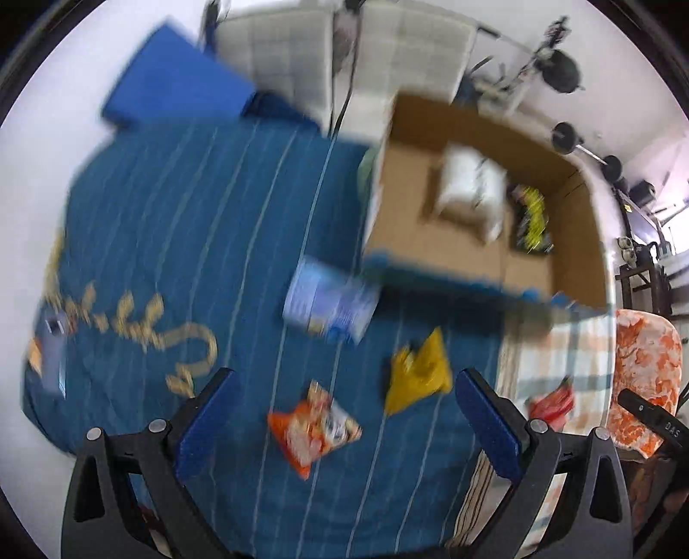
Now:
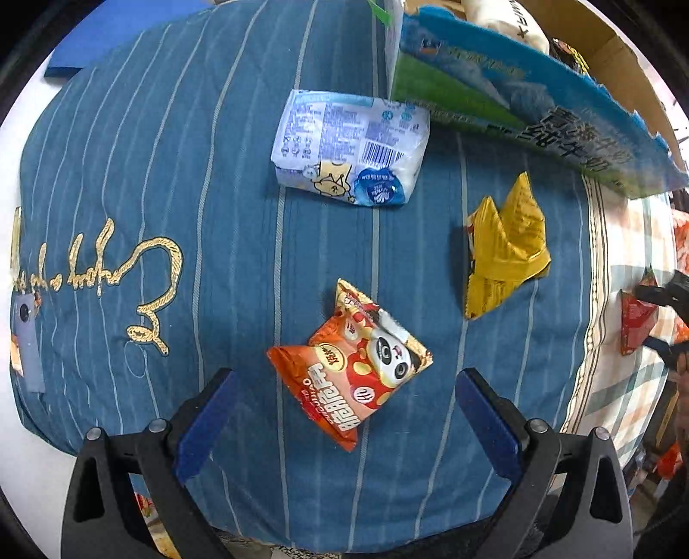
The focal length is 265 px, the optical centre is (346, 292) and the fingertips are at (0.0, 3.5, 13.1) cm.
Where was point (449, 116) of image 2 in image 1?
[397, 287]
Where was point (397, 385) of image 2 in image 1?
[334, 444]
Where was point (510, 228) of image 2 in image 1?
[420, 364]
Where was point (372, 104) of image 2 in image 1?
[346, 283]
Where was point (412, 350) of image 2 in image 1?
[348, 425]
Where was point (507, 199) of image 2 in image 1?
[423, 345]
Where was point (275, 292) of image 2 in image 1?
[274, 381]
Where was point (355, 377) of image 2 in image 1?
[312, 435]
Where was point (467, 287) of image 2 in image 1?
[388, 396]
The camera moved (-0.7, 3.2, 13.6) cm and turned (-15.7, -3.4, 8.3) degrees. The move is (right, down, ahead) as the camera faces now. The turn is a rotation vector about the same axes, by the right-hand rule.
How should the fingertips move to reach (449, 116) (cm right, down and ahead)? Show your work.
Match in image 1: (397, 287)
Lens distortion: too large to triangulate
Depth by eye ~ 15.5 cm
Right of the camera ~ 7.8 cm
Down from the camera ~ -13.2 cm
From the fingertips = (right, down, depth) - fingertips = (7.8, -13.2, 15.5) - (0.0, 3.5, 13.1) = (7.8, -16.7, 2.4) cm
Would closing now pinch that exact spot? no
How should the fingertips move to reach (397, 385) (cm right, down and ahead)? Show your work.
Match in image 1: (334, 444)
Lens distortion: noticeable, but triangulation still works here
Without the rotation = (334, 444) rotated by (15.7, 3.4, -8.3) degrees = (365, 358)
Shift in x = 365 - 397 = -32 px
Pixels from centre = 365 - 346 = 19 px
Depth = (focal length * move right - pixels from centre * move ahead) / shift = (265 * (-0.7) - 19 * 13.6) / (-32) = (-185.5 - 258.4) / (-32) = -443.9 / (-32) = 13.9 cm
Right of the camera ~ 2.8 cm
Down from the camera ~ 5.2 cm
From the fingertips = (right, down, depth) - fingertips = (2.8, 5.2, 13.9) - (0.0, 3.5, 13.1) = (2.8, 1.7, 0.8) cm
Would closing now pinch that exact spot? no
